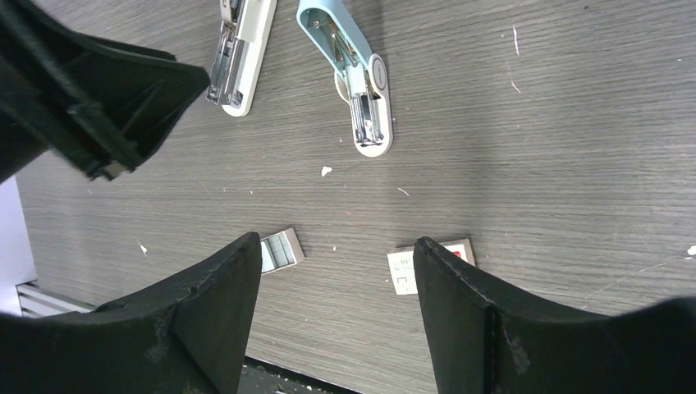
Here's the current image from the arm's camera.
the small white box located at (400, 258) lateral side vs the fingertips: right
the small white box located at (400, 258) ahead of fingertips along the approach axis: 46 millimeters
